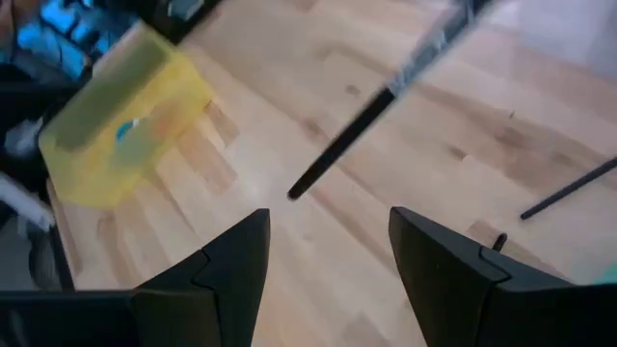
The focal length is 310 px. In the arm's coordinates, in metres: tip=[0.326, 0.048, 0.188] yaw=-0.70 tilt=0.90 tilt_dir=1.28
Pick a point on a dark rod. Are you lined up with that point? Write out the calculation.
Dark rod: at (609, 165)
Going straight down, the gripper lands at: (420, 282)
Offset right in the picture ≈ 0.158 m
Offset up in the picture ≈ 0.083 m
Picture right, in the arm's axes = (cos(yaw), sin(yaw)) = (cos(-0.70), sin(-0.70)) = (0.765, -0.644)
Picture up, in the arm's axes = (-sin(yaw), cos(yaw)) = (0.644, 0.765)
Move = offset right · picture right + offset up · picture up = 0.158 · (0.765, -0.644) + 0.083 · (0.644, 0.765) = (0.174, -0.038) m
Target = tip + move = (0.326, 0.048) + (0.174, -0.038) = (0.500, 0.010) m
Length of the move = √(0.174² + (-0.038)²) = 0.178 m
Lined up (within 0.02 m)? 0.178 ≥ 0.02, so no
